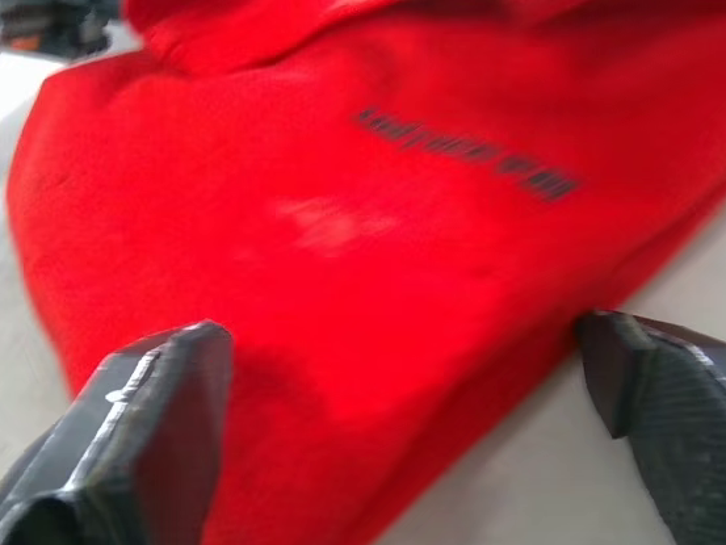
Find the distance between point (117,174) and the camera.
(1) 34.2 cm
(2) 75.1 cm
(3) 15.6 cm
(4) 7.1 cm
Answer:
3
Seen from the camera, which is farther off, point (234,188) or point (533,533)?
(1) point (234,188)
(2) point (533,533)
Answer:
1
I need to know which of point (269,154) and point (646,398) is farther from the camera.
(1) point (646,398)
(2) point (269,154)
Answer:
2
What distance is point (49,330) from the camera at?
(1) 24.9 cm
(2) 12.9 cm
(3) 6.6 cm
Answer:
2
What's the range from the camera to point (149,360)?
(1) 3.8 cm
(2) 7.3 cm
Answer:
2
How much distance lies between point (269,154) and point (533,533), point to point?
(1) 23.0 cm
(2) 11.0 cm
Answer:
2
